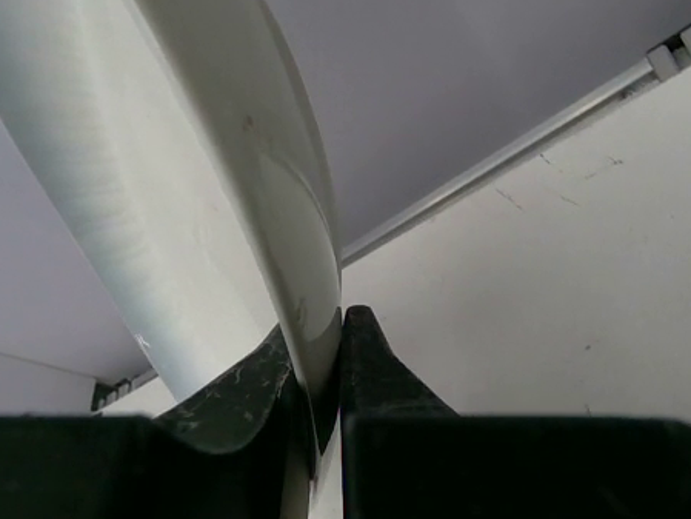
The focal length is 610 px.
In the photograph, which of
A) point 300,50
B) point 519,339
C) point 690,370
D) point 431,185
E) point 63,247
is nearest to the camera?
point 690,370

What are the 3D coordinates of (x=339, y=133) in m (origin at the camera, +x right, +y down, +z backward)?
(-0.004, -0.085, -0.404)

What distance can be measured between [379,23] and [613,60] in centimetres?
14.5

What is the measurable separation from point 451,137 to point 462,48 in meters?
0.070

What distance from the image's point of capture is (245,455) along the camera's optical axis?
5.6cm

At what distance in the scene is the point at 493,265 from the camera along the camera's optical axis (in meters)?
0.340

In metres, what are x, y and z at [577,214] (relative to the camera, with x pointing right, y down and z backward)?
(0.121, -0.023, -0.311)

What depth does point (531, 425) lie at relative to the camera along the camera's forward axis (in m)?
0.034

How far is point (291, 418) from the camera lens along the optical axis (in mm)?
86

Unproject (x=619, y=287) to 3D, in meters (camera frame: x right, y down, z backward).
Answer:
(0.128, 0.013, -0.280)

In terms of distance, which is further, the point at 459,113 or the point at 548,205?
the point at 459,113

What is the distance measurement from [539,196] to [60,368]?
578 mm

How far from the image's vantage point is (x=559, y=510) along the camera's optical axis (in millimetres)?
31

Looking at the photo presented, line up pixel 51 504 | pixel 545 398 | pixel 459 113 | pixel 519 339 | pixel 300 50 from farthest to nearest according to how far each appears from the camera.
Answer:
pixel 459 113
pixel 300 50
pixel 519 339
pixel 545 398
pixel 51 504

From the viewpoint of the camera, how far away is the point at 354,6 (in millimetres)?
331

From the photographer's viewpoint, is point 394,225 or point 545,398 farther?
point 394,225

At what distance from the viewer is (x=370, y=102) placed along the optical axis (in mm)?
384

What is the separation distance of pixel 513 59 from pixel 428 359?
0.186 metres

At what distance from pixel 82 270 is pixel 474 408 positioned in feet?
1.218

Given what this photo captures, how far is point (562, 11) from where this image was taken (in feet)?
1.100

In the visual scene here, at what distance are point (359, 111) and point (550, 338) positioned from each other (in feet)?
0.615

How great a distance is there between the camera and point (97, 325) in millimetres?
608

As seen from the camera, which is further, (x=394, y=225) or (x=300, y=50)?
(x=394, y=225)
